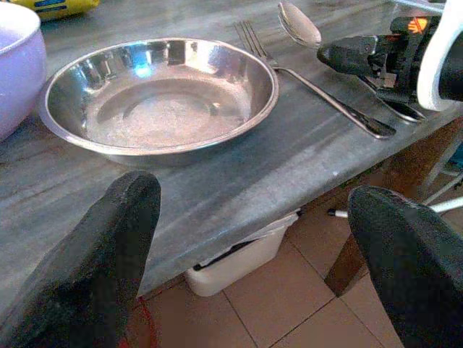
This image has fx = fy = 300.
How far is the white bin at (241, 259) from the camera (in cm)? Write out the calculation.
Real size ≈ 27.5 cm
Edge pixels: (190, 288), (283, 236)
Size in pixels = √((283 − 190)² + (288 − 236)²) = 107 px
Depth = focal length × real size / size in pixels = 300 × 27.5 / 107 = 77.1 cm
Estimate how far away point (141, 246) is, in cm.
8.4
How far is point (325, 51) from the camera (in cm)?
27.3
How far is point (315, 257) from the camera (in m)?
0.888
